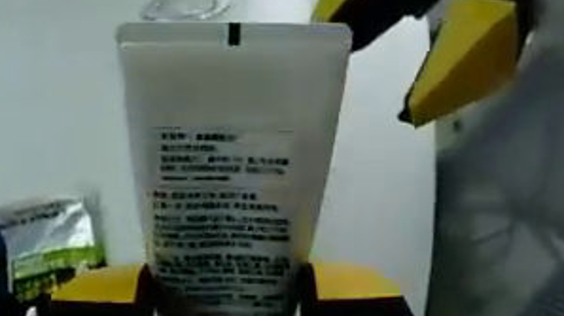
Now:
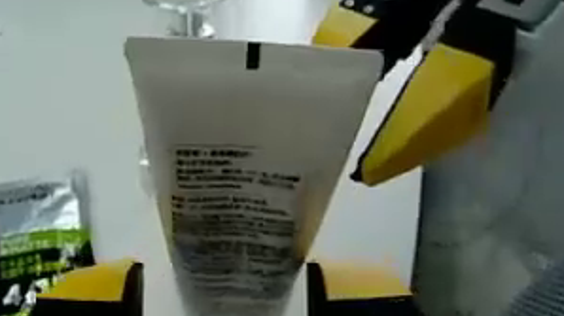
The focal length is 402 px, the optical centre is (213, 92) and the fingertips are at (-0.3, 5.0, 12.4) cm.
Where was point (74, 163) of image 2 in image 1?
[83, 178]
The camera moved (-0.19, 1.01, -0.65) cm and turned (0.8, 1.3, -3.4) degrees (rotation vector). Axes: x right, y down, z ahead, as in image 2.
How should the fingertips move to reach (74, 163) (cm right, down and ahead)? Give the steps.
In image 1: (83, 178)
Lens distortion: too large to triangulate
Estimated depth ≈ 32.8 cm
Right of the camera ≈ -12.0 cm
Down from the camera ≈ 6.1 cm
From the fingertips = (right, down, depth) - fingertips = (-12.0, 6.1, 32.8) - (-0.3, 5.0, 12.4) = (-11.7, 1.1, 20.4) cm
If I closed now, would that point be between the fingertips? no
